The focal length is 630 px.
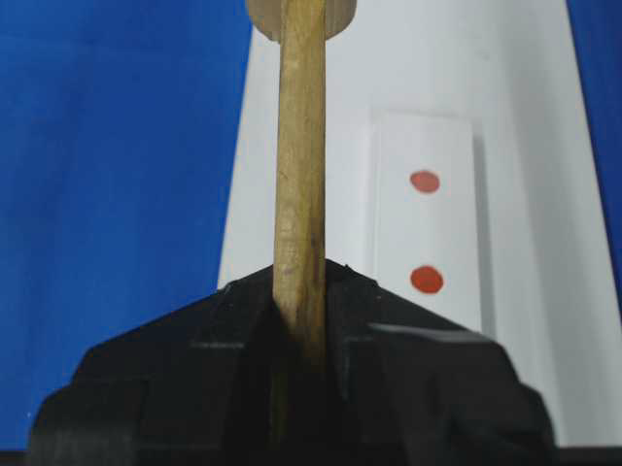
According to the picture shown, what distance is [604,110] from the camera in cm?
41.1

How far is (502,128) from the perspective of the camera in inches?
15.88

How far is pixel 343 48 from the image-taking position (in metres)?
0.43

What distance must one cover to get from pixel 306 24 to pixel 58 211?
0.886 feet

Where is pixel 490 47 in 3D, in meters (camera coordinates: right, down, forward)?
(0.125, -0.133, 0.430)

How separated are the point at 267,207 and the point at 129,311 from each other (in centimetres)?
9.6

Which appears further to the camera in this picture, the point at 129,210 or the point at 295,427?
the point at 129,210

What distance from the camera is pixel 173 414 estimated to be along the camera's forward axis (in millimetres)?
68

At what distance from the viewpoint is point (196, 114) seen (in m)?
0.39

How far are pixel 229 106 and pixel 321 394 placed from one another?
0.31 meters

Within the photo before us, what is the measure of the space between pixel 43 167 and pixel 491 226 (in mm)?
268

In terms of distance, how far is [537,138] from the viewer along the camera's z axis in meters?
0.40

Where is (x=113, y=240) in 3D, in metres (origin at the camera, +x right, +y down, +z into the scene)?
(-0.109, -0.001, 0.356)

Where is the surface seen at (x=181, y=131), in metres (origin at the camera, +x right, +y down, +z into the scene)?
(-0.077, -0.068, 0.388)

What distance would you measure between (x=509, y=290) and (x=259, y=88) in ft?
0.65

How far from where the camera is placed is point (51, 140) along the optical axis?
1.259 ft

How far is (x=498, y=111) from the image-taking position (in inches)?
16.08

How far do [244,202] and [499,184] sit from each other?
15.6 cm

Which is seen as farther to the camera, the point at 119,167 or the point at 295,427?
the point at 119,167

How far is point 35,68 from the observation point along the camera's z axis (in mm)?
409

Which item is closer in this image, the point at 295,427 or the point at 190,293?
the point at 295,427
